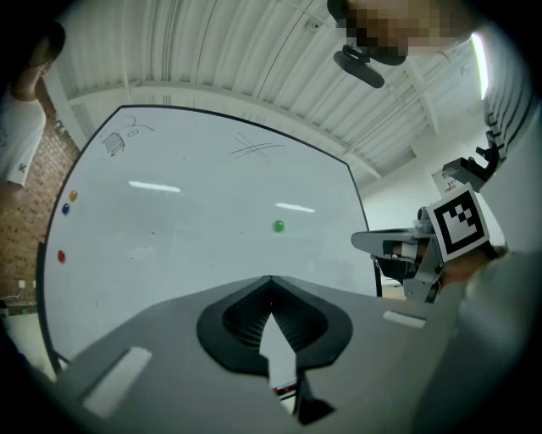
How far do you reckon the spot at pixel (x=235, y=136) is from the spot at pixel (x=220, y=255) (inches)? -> 15.3 inches.
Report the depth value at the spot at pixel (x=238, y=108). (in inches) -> 48.2 inches.
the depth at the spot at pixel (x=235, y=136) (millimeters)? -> 395 millimeters.
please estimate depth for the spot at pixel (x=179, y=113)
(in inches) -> 13.0 inches.
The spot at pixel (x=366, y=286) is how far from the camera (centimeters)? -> 42.0 centimeters.
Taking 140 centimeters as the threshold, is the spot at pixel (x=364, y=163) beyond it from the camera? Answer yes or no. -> Yes.
